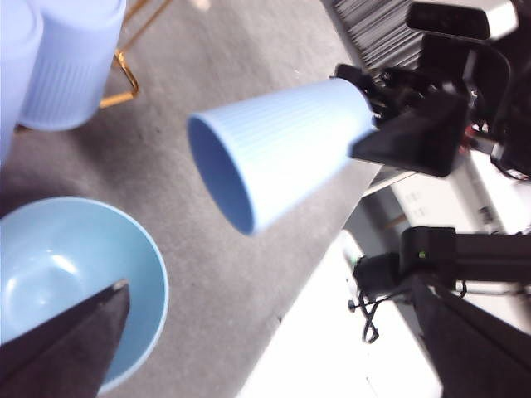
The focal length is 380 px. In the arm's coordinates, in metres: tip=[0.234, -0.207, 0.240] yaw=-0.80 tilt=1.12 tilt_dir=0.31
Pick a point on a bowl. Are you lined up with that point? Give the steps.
Bowl: pixel (58, 283)
Spot straight below the gripper: (56, 374)
Gap right in the picture ~ -0.020 m
Gap up in the picture ~ 0.056 m
Picture right, in the arm's axes = (cos(yaw), sin(yaw)) = (cos(-0.80), sin(-0.80)) = (0.697, -0.717)
Picture up, in the arm's axes = (-sin(yaw), cos(yaw)) = (0.717, 0.697)
Move = gap right * picture right + gap up * picture up = -0.020 * (0.697, -0.717) + 0.056 * (0.717, 0.697) = (0.026, 0.053) m
Goal = tip + move = (0.234, -0.207) + (0.026, 0.053) = (0.260, -0.154) m
Length of the move = sqrt(0.026**2 + 0.053**2) = 0.059 m
Lined up (within 0.02 m)? 0.059 >= 0.02, so no
